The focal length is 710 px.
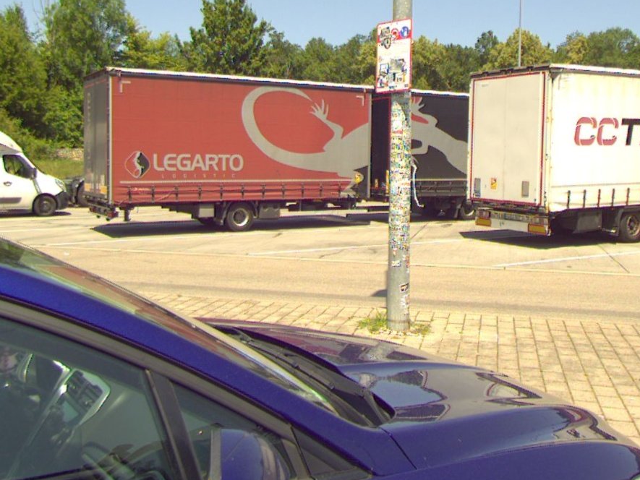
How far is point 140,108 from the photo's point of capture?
57.1 feet

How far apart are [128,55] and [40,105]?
6079 mm

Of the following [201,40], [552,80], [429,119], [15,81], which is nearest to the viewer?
[552,80]

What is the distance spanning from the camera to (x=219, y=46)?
4361cm

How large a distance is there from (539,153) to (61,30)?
33.7m

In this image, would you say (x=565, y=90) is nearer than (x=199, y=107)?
Yes

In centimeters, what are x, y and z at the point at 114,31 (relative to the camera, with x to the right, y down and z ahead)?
(-1192, -1162, 4032)

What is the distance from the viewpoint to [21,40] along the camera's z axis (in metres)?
39.1

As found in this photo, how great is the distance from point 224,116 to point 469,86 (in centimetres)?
634

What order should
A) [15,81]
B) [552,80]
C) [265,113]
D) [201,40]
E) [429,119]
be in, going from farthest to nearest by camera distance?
[201,40], [15,81], [429,119], [265,113], [552,80]

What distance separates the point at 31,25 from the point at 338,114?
3054 centimetres

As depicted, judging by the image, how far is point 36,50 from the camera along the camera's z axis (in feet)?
144

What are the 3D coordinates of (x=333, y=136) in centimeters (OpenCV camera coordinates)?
(39, -288, 2047)

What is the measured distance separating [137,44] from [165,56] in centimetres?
181

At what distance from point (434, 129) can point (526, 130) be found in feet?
21.1

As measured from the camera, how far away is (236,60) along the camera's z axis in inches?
1704

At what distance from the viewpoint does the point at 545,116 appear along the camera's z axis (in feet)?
51.9

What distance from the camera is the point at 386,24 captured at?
643cm

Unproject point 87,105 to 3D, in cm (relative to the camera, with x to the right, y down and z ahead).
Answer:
(-605, -336, 1825)

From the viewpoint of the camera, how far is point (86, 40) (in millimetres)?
40340

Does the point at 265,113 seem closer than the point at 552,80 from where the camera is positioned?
No

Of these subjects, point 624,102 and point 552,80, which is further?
point 624,102

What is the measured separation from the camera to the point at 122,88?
17100 mm
